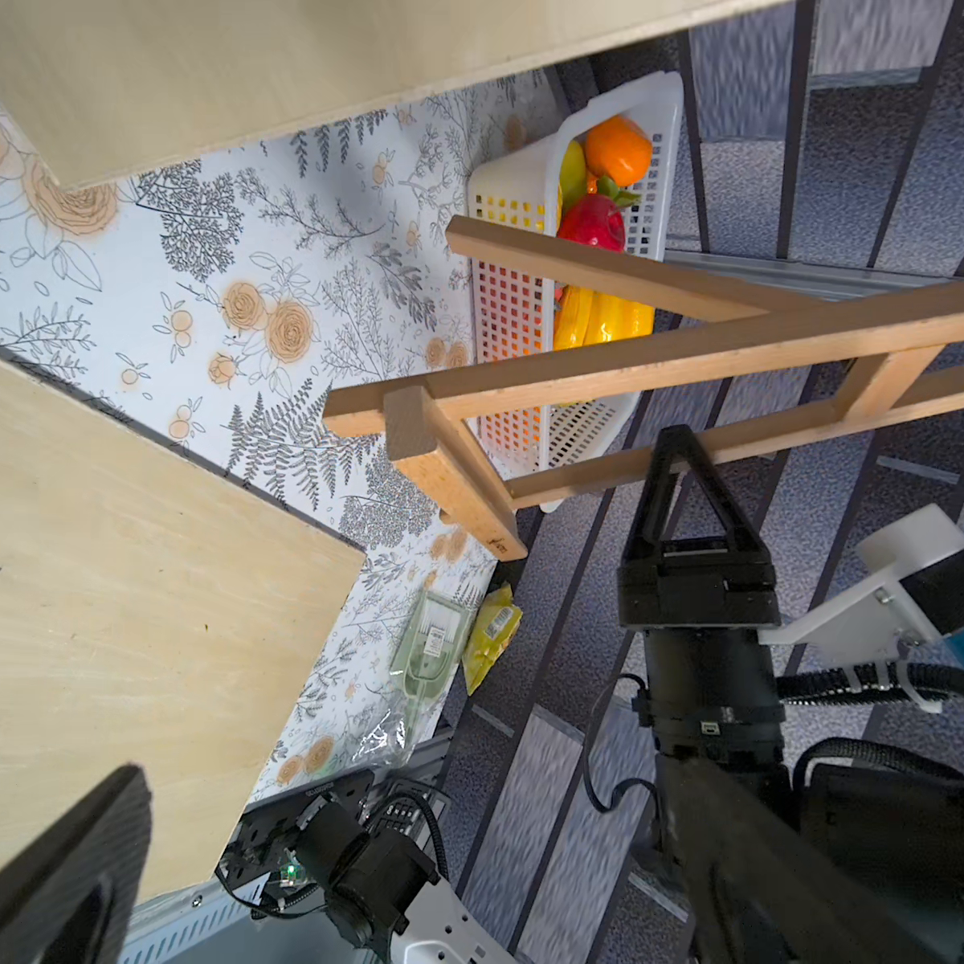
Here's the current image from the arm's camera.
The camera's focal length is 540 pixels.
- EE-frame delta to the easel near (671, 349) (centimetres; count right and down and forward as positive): [9.3, -4.0, 12.7]
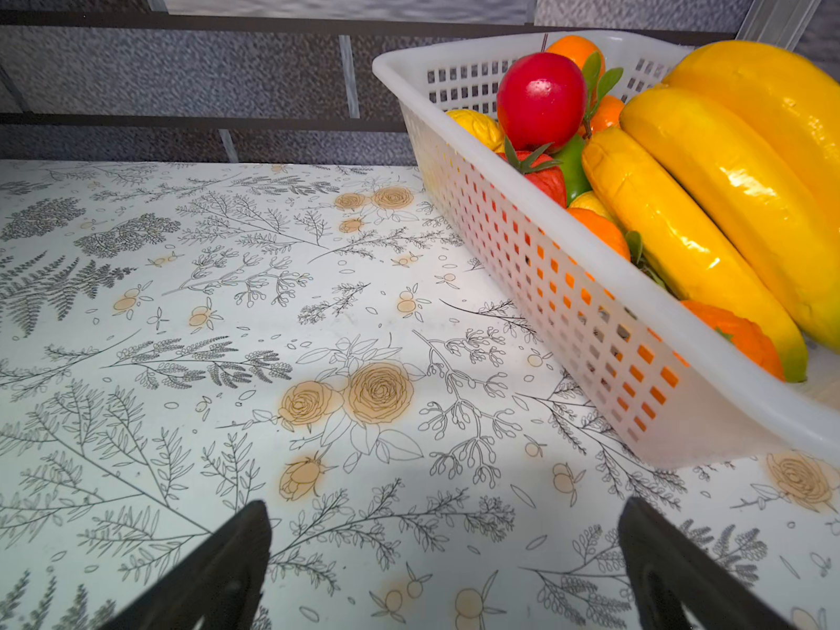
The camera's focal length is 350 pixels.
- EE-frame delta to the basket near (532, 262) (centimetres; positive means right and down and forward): [4.5, -3.1, 11.1]
